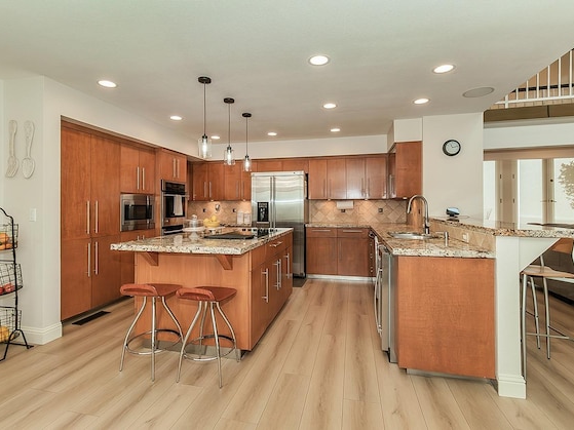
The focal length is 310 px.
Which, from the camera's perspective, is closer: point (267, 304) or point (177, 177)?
point (267, 304)

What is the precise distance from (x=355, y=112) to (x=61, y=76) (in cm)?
321

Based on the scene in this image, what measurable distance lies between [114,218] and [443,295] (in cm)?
371

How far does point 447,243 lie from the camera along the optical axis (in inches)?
101

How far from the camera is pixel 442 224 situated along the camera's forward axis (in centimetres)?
328

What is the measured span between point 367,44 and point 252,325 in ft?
7.81

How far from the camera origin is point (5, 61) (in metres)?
2.54

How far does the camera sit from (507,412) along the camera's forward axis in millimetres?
1852

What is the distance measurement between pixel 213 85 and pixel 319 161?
281 centimetres

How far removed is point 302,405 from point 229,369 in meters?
0.69

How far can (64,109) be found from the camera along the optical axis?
3058 millimetres

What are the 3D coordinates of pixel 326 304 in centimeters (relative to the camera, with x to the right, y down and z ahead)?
(50, 115, 397)

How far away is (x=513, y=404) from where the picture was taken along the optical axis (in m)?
1.92

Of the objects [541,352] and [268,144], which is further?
[268,144]

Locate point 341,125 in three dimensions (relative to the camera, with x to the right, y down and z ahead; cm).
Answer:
(83, -135, 467)

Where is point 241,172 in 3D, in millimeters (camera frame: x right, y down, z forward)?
(-858, -801, 5859)

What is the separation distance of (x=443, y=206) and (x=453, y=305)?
94.5 inches

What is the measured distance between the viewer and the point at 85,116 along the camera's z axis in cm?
329

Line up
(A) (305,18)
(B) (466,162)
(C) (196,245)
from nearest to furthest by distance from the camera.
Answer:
(A) (305,18), (C) (196,245), (B) (466,162)

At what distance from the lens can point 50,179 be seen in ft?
9.62

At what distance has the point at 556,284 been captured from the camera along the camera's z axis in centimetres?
393

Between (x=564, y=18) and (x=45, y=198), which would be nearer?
(x=564, y=18)

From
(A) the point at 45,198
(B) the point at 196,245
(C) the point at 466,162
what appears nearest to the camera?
(B) the point at 196,245
